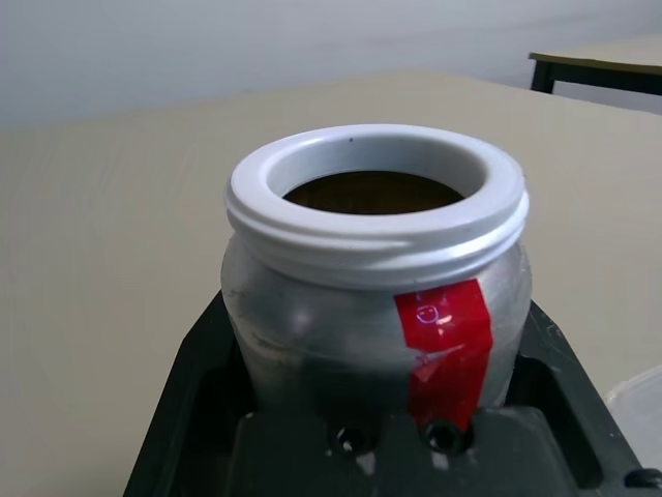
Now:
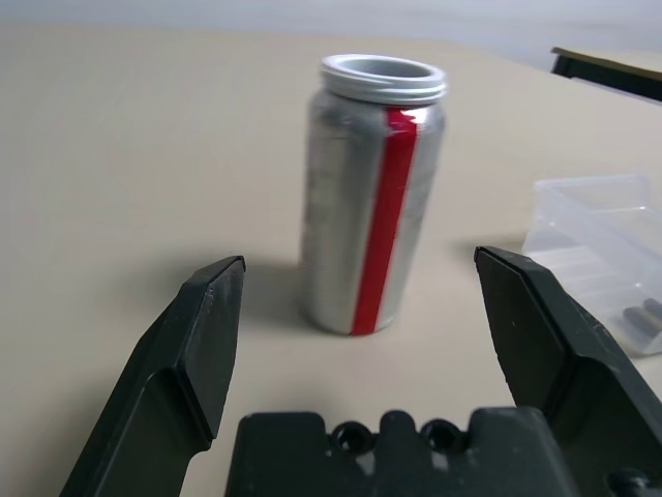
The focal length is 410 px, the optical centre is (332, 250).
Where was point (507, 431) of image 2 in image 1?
on the gripper
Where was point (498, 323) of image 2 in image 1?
on the gripper
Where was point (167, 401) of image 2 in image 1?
on the gripper
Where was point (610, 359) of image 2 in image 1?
on the gripper
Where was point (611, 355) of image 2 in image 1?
on the gripper
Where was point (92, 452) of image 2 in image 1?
on the gripper
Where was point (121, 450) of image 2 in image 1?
on the gripper
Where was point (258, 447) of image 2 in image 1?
on the gripper
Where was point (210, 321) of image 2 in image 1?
on the gripper
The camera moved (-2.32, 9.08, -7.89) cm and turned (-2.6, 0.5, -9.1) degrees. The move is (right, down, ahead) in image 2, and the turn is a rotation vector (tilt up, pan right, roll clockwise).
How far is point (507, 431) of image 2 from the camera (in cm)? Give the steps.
In image 1: it moves with the camera, so can't triangulate
Depth by eye ≈ 5.9 cm
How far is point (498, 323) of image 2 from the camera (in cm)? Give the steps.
In image 1: it moves with the camera, so can't triangulate
Depth by eye ≈ 11.1 cm
